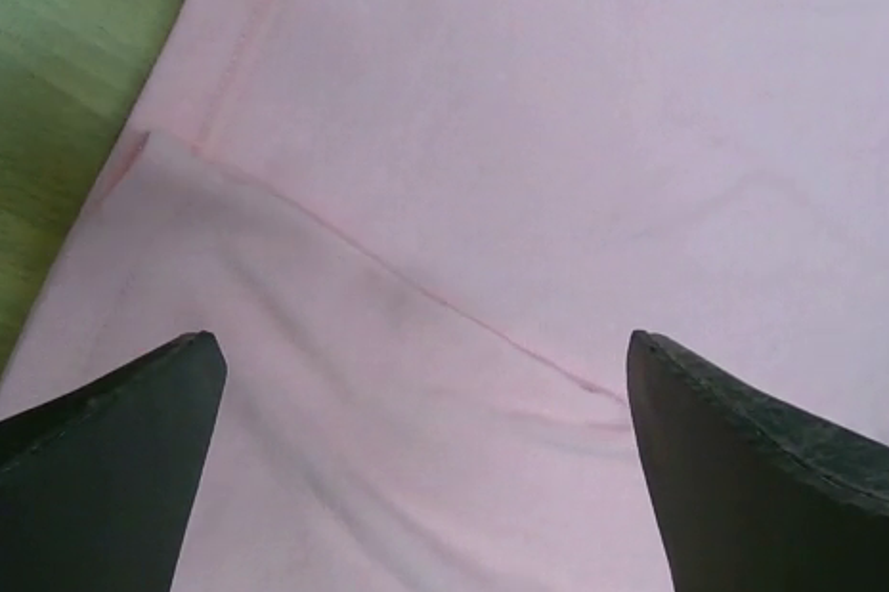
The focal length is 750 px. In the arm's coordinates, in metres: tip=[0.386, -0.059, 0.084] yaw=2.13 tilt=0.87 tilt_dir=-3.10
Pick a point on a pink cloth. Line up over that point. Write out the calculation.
Pink cloth: at (526, 83)
Where the gripper would land: (296, 285)
Error right in the picture ≈ 0.079 m
Error up in the picture ≈ 0.059 m
Picture right, in the arm's axes = (cos(yaw), sin(yaw)) = (cos(2.13), sin(2.13)) = (-0.531, 0.848)
Picture up, in the arm's axes = (-sin(yaw), cos(yaw)) = (-0.848, -0.531)
Move = error right × picture right + error up × picture up = 0.079 × (-0.531, 0.848) + 0.059 × (-0.848, -0.531) = (-0.092, 0.036) m
New position = tip + move = (0.386, -0.059) + (-0.092, 0.036) = (0.294, -0.023) m
Distance to move = √((-0.092)² + 0.036²) = 0.099 m
Lined up to begin with (within 0.02 m)? 0.099 ≥ 0.02, so no
